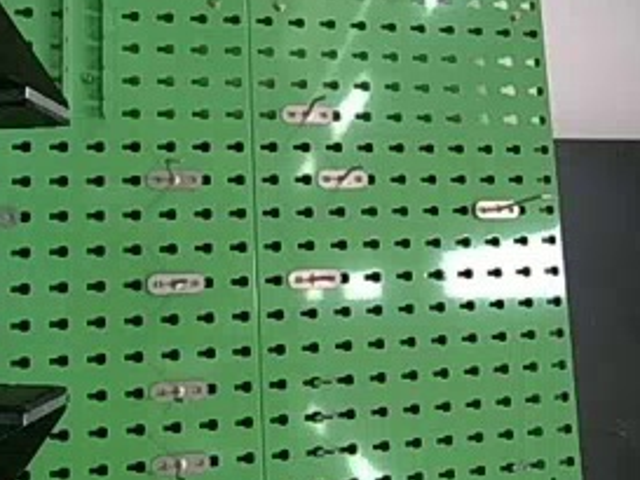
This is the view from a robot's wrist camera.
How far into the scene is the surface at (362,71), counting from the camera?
89.4 cm.
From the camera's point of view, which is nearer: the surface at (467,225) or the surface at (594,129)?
The surface at (467,225) is nearer the lens.
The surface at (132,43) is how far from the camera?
81.4 cm from the camera.
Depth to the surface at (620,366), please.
About 101.3 cm.
